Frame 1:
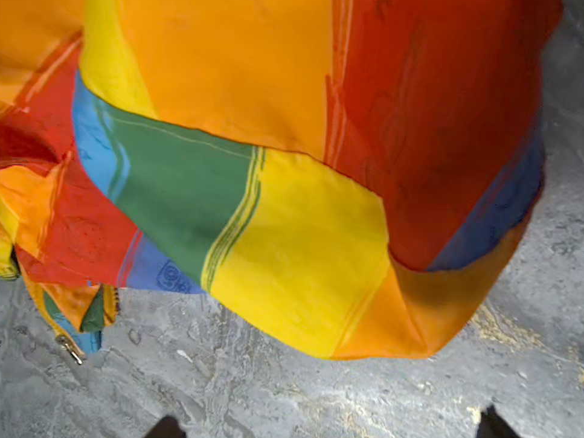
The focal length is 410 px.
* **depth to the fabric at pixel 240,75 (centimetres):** 11
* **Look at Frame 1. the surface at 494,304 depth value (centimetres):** 17
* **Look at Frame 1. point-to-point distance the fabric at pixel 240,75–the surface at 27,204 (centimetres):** 21
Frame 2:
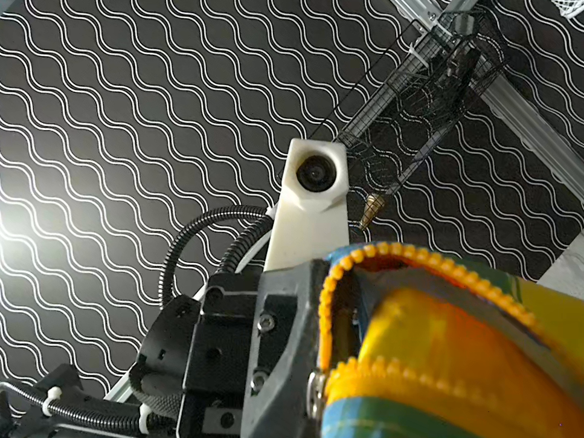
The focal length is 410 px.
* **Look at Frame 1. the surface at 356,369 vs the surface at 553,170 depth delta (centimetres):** 6
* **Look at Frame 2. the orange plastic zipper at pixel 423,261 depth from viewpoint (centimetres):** 10
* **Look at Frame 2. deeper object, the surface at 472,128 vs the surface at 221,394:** surface at 472,128
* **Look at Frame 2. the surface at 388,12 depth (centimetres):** 69
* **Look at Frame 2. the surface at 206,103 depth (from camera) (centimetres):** 71
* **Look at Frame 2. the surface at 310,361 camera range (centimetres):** 12
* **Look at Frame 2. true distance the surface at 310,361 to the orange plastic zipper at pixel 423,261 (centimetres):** 5
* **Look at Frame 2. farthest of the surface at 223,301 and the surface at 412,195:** surface at 412,195
